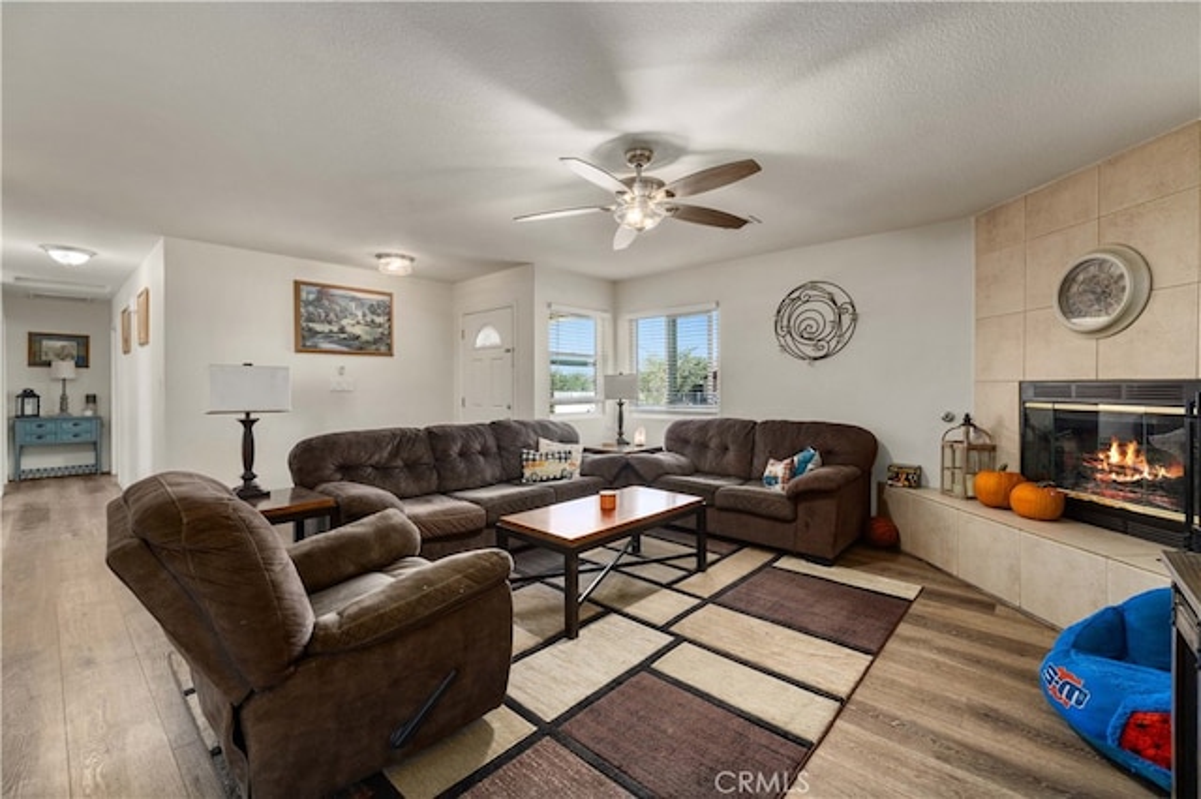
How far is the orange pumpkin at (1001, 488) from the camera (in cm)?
323.8
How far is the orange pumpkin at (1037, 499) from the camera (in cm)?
298.2
